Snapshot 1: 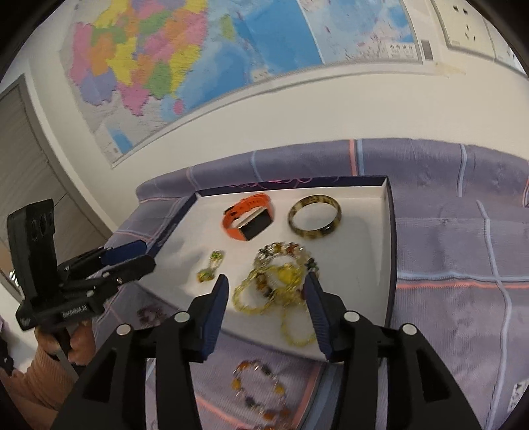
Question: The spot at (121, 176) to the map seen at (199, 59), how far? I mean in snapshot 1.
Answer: 0.588 m.

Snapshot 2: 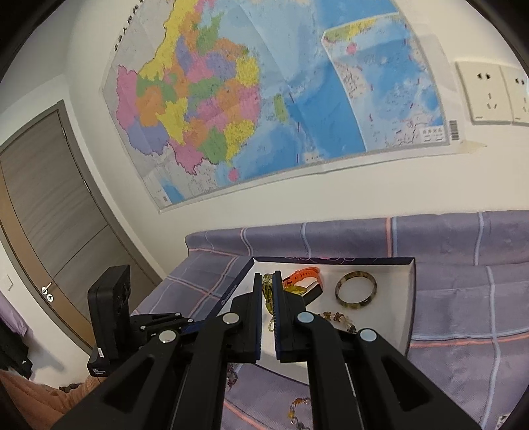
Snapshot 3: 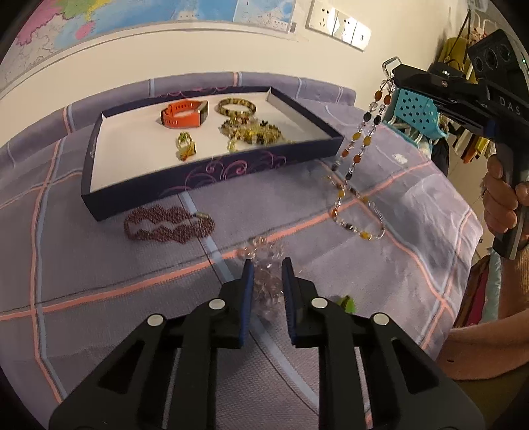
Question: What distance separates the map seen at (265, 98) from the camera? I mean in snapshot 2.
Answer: 0.279 m.

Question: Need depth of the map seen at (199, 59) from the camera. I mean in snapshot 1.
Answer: 0.228 m.

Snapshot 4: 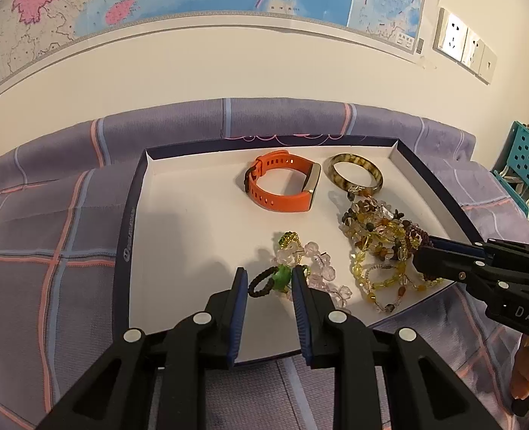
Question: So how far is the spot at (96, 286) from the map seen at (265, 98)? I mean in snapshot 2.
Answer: 0.333 m.

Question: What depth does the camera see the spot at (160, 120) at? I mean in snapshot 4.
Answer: 0.238 m.

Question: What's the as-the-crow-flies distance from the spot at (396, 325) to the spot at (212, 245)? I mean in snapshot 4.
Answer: 0.145 m.

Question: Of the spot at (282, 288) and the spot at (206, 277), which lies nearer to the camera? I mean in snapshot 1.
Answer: The spot at (282, 288).

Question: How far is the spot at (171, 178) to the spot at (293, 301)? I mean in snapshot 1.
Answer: 0.427 m.

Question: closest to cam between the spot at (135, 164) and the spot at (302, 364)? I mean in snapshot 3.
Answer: The spot at (302, 364).

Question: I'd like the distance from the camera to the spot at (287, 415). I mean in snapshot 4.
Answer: 0.093 m.

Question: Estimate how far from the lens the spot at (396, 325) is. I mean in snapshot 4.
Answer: 0.131 m.

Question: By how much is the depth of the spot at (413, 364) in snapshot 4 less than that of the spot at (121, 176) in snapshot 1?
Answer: 0.564 m.

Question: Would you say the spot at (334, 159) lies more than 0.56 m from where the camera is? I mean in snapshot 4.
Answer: No.

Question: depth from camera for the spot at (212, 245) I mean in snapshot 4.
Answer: 0.164 m.

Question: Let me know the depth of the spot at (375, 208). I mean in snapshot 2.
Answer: 0.300 m.

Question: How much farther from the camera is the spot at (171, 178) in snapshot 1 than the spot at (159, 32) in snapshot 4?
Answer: 0.272 m.

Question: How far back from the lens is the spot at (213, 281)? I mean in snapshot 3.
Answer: 0.125 m.

